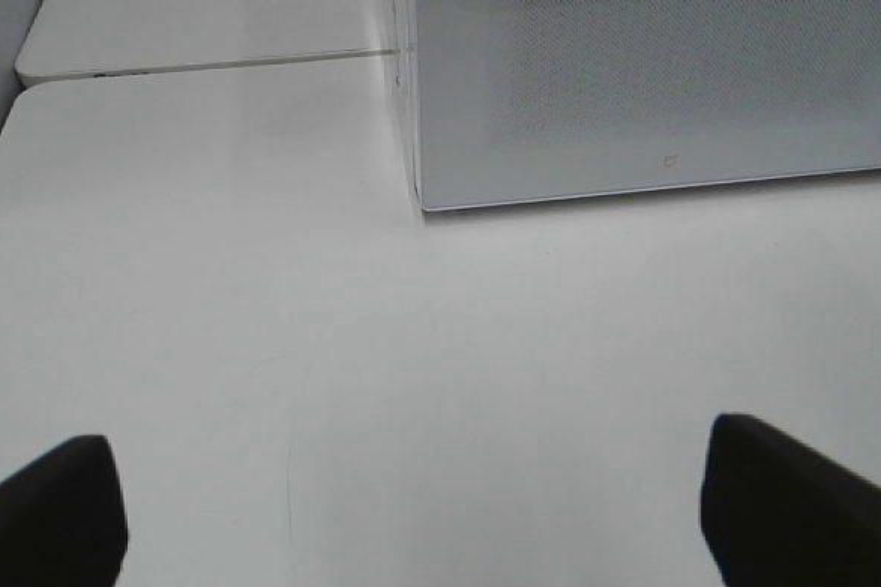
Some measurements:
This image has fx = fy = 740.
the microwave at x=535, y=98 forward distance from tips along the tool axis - 0.37 metres
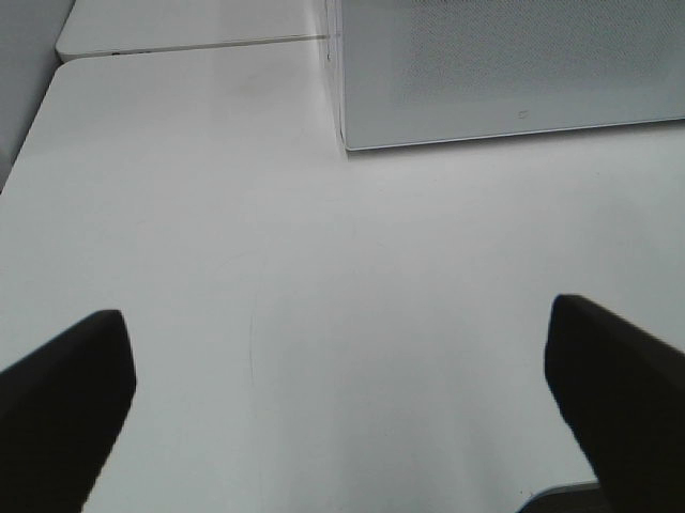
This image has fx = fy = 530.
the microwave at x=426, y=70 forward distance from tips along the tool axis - 0.37 metres
